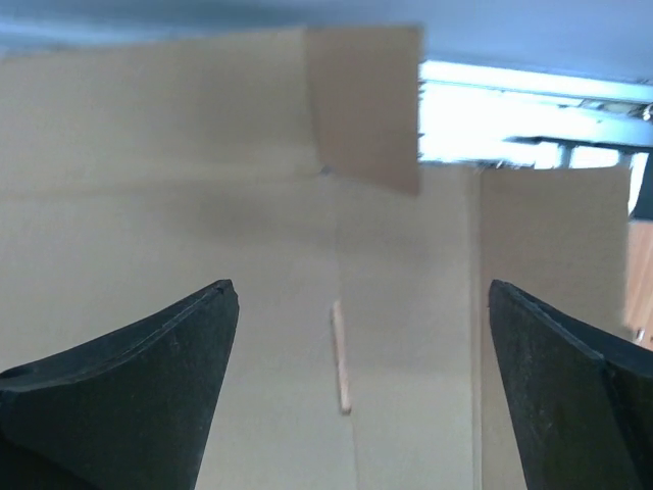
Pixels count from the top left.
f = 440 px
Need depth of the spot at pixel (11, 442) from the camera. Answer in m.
The camera is 0.058 m from the spot at pixel (11, 442).
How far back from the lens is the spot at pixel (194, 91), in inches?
7.4 in or so.
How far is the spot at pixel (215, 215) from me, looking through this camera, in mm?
It's about 204 mm away.
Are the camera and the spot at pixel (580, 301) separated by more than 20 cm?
No
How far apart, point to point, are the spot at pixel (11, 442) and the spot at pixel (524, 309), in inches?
I'd say 4.1 in.
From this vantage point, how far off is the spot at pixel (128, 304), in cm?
Around 21.6 cm.
